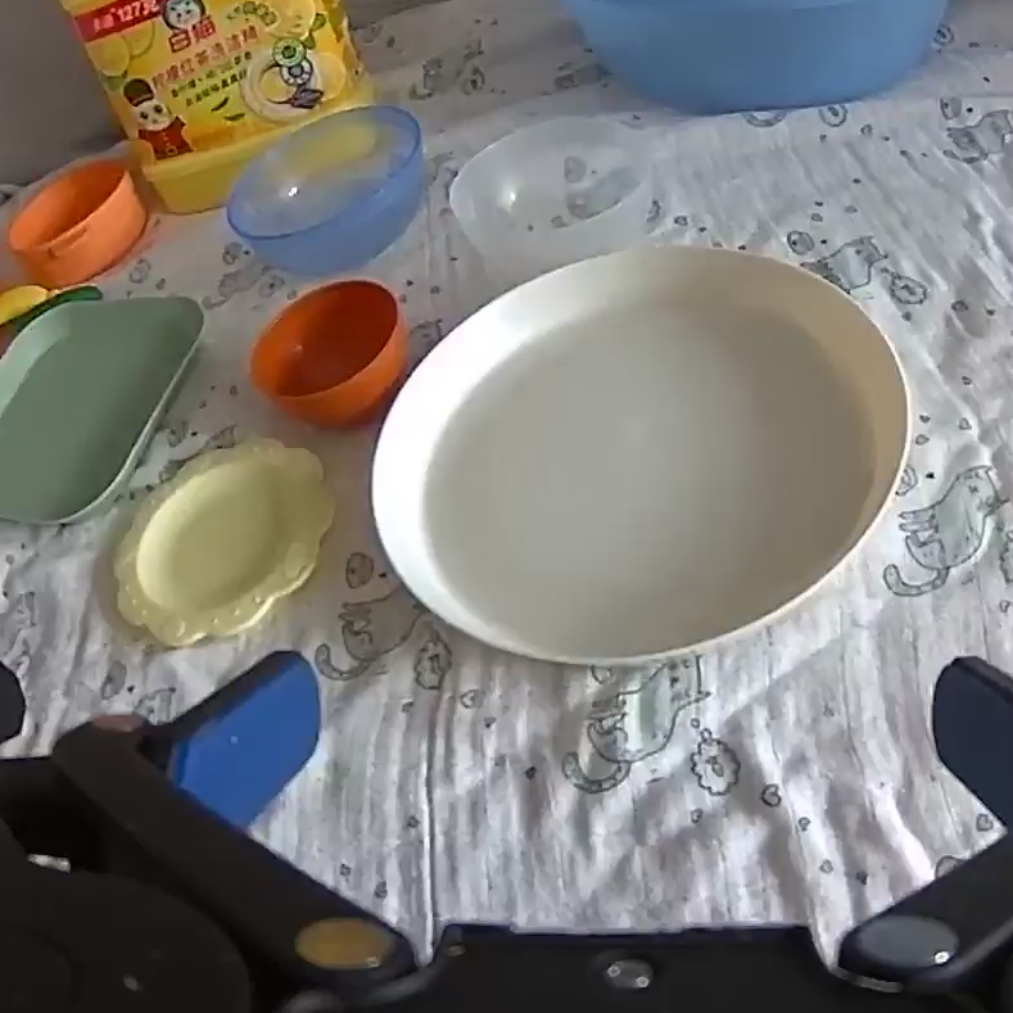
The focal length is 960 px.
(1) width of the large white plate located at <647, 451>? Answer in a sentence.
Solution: The physical width of the large white plate located at <647, 451> comes out to 18.9 cm.
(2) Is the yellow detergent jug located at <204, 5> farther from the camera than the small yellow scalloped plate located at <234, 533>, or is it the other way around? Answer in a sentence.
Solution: Between the yellow detergent jug located at <204, 5> and the small yellow scalloped plate located at <234, 533>, the one lying at greater depth is the yellow detergent jug.
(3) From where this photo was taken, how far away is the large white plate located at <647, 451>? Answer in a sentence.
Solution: The z-distance from the camera to the large white plate located at <647, 451> is 34.4 cm.
